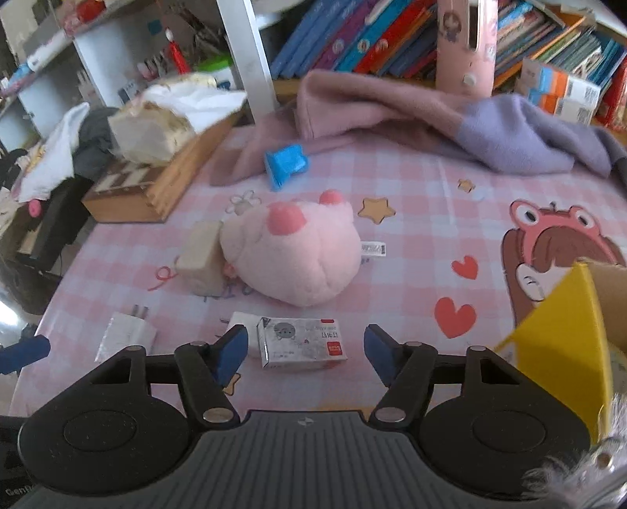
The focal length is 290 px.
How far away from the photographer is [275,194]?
1.018 feet

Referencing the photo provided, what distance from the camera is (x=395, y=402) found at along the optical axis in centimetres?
6.0

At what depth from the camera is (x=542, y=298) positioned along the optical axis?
0.185 metres

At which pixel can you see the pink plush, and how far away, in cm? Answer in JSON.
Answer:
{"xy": [292, 255], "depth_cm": 16.7}

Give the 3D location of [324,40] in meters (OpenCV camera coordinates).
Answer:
(0.032, -0.344, 0.360)

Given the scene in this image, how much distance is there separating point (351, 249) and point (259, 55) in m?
0.324

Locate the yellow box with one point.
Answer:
(560, 345)

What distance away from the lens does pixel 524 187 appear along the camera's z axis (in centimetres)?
25.9

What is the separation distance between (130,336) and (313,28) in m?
0.471

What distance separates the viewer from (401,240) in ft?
0.806

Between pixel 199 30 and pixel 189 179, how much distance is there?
0.402 meters

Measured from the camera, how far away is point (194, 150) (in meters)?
0.346

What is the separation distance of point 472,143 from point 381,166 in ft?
0.356

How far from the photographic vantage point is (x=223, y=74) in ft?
1.401

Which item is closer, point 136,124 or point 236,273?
point 236,273

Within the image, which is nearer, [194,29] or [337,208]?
[337,208]

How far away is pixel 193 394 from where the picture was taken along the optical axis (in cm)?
6.2

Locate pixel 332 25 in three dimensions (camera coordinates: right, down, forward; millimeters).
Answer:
(43, -358, 337)

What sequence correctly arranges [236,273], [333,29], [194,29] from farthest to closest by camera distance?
[194,29] → [333,29] → [236,273]

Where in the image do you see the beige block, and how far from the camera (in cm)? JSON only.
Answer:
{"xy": [200, 258], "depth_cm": 22.0}
